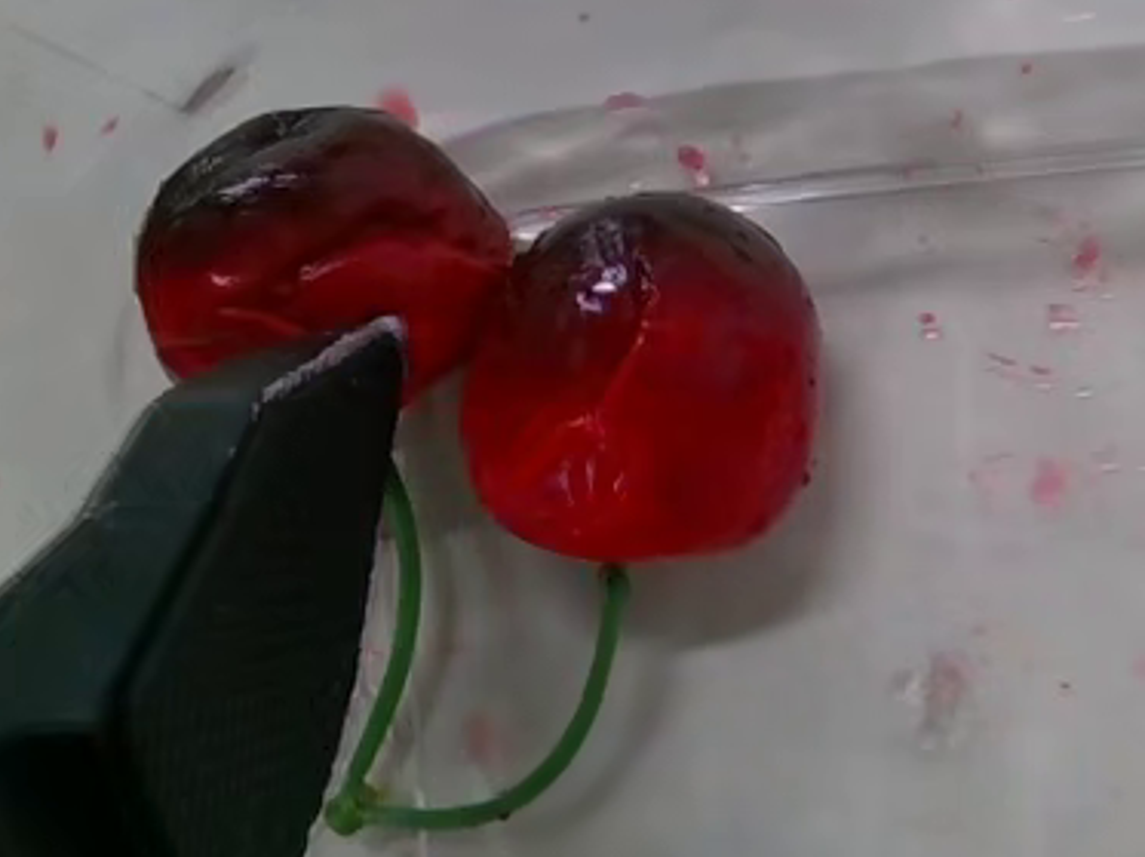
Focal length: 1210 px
Does a 0.01 meters opening suffice to grasp the red fruit near (646, 376) across its width? Return a boolean.
Answer:
false
Along the viewing direction, how far away is the red fruit near (646, 376)?
Answer:
0.096 meters
Give the 3D distance separating the red fruit near (646, 376) and the stem near (412, 585).
Answer:
0.033 meters
